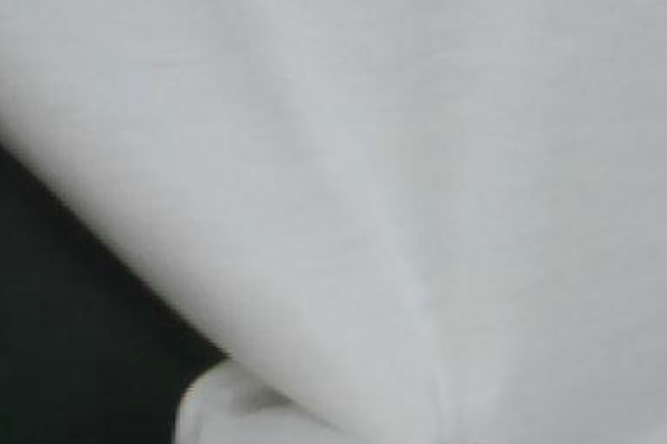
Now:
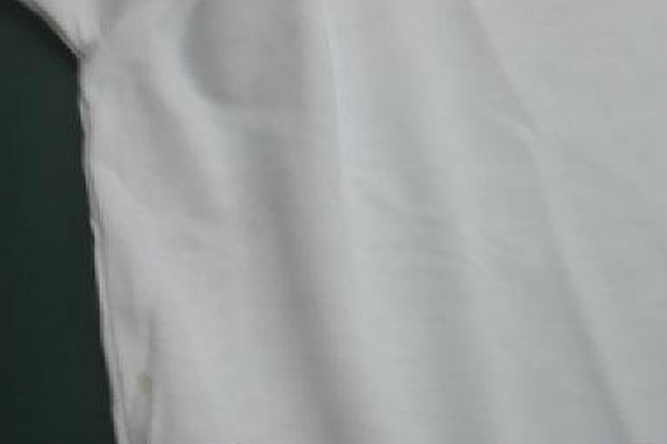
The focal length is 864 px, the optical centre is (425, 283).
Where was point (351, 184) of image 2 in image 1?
out of view
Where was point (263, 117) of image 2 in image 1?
out of view
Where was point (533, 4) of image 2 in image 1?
out of view
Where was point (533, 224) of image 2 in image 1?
out of view
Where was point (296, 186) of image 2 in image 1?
out of view
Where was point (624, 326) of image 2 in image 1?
out of view
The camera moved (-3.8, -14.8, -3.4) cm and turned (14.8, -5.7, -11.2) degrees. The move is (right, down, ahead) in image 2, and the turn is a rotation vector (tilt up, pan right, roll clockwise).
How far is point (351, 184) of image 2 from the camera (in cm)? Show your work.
Match in image 1: out of view, so can't triangulate
Depth by eye ≈ 27.2 cm
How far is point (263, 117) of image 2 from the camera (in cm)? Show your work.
Match in image 1: out of view, so can't triangulate
Depth by eye ≈ 27.3 cm
